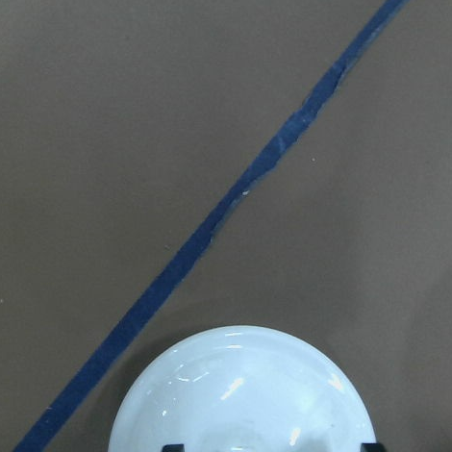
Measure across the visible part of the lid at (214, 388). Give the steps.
Physical size ~ 9.2 cm
Endpoints: (129, 388), (355, 388)
Size in pixels = 355 - 129 = 226 px
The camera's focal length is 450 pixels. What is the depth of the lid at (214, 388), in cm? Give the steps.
Distance = focal length * physical size / size in pixels = 450 * 9.2 / 226 = 18.3 cm
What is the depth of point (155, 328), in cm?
19.2
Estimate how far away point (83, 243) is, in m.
0.195
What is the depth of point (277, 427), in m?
0.185
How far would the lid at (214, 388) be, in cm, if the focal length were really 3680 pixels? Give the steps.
Distance = focal length * physical size / size in pixels = 3680 * 9.2 / 226 = 149.8 cm
